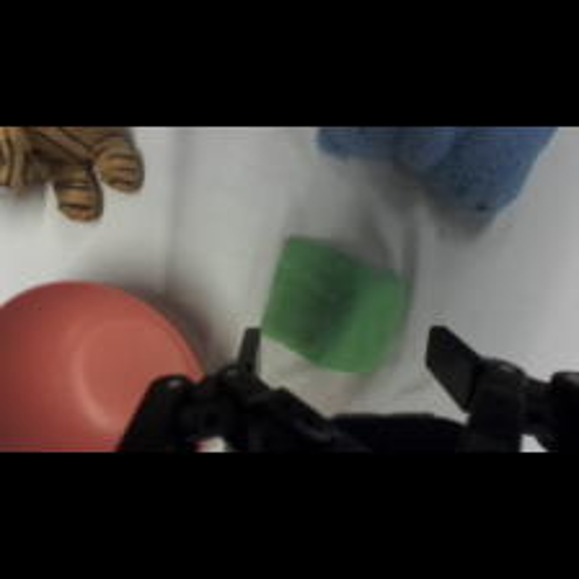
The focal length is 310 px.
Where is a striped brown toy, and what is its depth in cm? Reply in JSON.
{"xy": [68, 158], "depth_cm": 23.3}
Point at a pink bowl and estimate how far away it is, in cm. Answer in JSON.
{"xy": [76, 360], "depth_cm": 26.8}
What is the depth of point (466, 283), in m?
0.242
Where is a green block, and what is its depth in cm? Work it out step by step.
Position in the image: (329, 308)
Edges: (276, 287), (390, 334)
Apparent span = sqrt((390 - 276)^2 + (334 - 287)^2) = 123 px
True span: about 8.9 cm
Depth = focal length * true span / apparent span = 310 * 8.9 / 123 = 22.4 cm
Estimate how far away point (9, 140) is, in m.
0.190
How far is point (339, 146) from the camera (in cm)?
22.5
